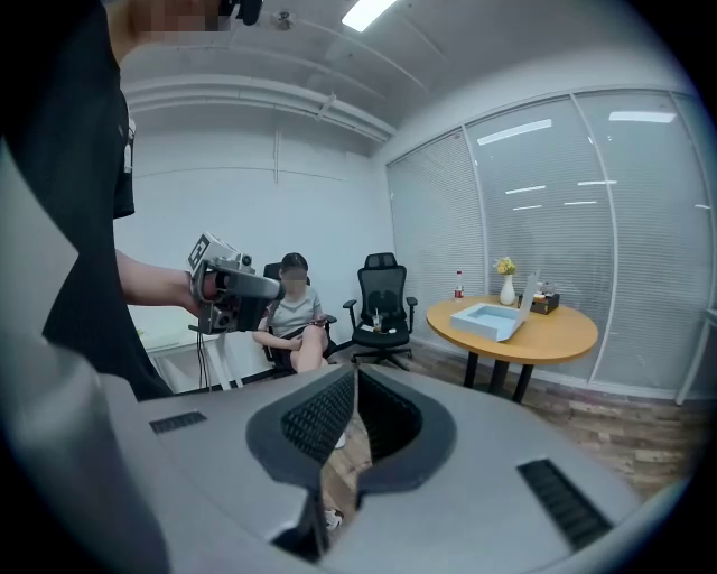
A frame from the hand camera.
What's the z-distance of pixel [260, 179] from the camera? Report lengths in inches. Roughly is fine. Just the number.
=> 56
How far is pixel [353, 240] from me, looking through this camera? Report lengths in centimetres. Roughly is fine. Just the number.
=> 207
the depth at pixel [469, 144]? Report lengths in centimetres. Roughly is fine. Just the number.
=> 116
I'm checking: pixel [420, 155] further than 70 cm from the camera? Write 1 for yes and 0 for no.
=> 1
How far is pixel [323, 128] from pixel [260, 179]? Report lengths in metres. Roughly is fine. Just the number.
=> 1.17
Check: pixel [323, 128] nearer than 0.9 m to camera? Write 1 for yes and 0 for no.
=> 0
